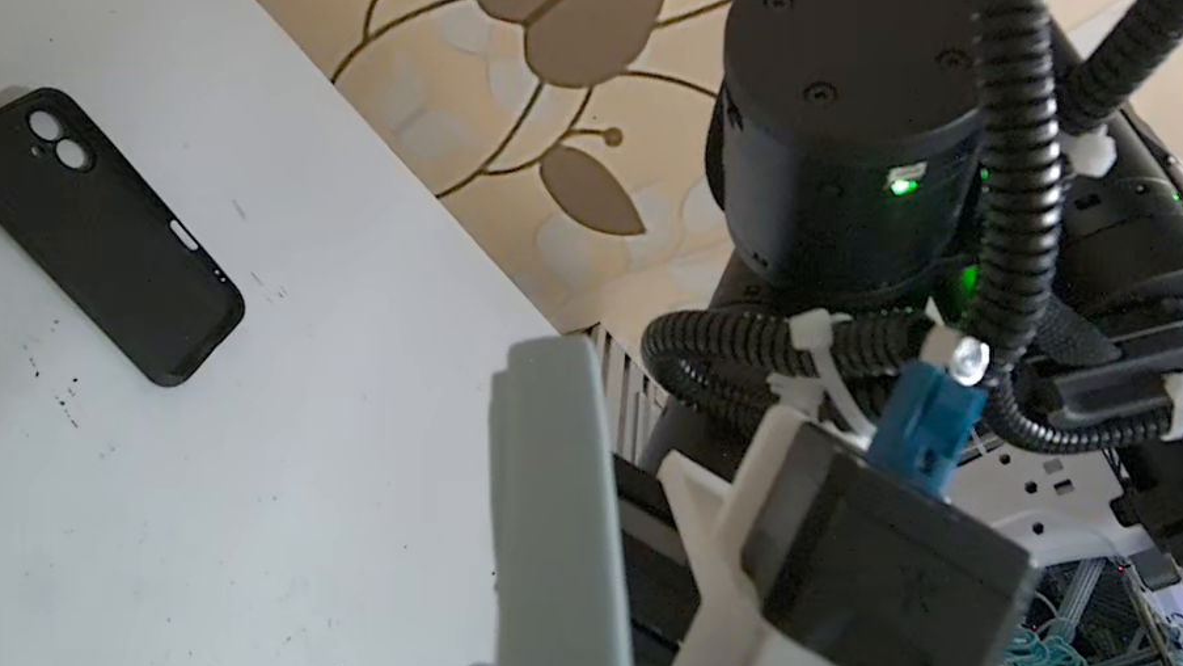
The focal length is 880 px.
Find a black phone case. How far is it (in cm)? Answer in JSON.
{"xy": [105, 237], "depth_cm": 44.3}
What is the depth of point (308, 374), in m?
0.515
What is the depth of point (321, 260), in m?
0.568
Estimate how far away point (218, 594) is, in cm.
40.6
